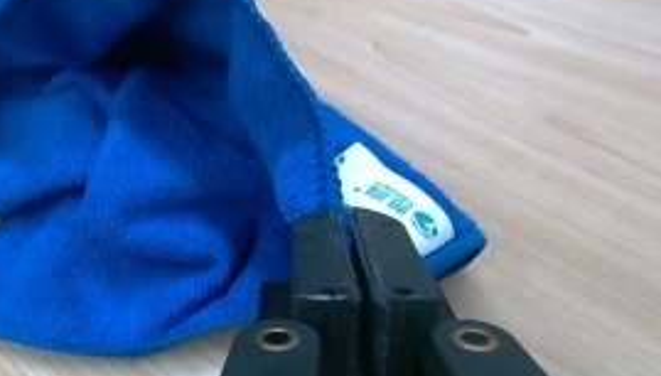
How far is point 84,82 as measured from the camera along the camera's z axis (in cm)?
19.2

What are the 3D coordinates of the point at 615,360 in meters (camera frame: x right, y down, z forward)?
(0.084, 0.051, 0.159)

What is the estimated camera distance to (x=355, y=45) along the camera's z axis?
271mm

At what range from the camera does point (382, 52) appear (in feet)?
0.874

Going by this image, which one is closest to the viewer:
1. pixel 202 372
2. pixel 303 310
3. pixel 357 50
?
pixel 303 310

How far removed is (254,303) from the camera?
16.1 cm

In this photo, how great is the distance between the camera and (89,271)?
0.571 ft

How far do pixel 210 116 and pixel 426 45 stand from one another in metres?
0.134

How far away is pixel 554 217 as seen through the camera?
0.195 meters

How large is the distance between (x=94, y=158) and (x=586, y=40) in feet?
0.752

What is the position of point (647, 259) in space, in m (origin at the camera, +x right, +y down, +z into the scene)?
(0.105, 0.024, 0.182)

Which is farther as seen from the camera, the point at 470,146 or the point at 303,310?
the point at 470,146

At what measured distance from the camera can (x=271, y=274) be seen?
16.5 cm

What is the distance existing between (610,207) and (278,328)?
167 millimetres

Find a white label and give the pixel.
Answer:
(391, 210)

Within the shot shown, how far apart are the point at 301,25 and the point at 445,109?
0.097 metres

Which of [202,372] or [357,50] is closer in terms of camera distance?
[202,372]

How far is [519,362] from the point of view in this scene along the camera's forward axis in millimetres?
64
